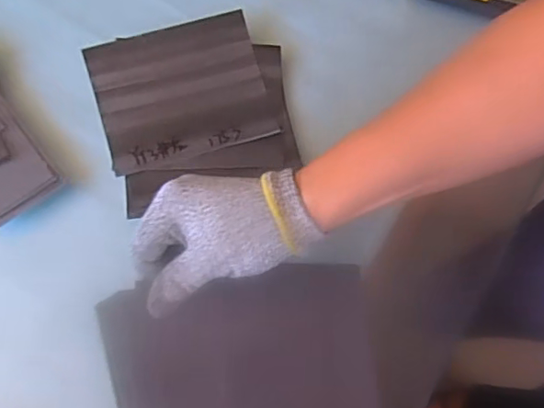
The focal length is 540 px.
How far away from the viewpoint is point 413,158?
1.065ft

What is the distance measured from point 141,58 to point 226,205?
9.07 inches

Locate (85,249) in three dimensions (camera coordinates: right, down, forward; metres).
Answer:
(-0.154, 0.039, 0.451)

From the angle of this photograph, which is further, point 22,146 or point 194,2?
point 194,2

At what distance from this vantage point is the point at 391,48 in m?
0.526

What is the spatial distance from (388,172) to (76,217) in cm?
26.9

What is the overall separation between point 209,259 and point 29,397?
0.204 m

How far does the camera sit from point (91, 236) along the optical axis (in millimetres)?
454

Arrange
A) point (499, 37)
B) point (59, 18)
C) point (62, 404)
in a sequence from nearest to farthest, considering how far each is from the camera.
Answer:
point (499, 37) → point (62, 404) → point (59, 18)

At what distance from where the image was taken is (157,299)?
351 mm

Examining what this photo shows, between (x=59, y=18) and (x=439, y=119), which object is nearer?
(x=439, y=119)

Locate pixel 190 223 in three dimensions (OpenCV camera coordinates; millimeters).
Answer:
(-50, 13, 337)

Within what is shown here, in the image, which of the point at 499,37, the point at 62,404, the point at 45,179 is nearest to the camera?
the point at 499,37

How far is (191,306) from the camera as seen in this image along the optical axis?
376 mm

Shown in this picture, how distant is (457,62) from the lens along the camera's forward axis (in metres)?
0.315

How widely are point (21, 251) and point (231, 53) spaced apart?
0.813 feet

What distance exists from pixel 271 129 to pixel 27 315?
254 millimetres

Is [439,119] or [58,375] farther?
[58,375]

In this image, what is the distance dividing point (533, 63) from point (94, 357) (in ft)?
1.217

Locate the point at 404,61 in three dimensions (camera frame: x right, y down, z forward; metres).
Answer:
(0.126, -0.133, 0.522)

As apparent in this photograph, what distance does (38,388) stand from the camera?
0.415 metres

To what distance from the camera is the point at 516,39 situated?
303 millimetres

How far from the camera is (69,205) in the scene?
46.1cm
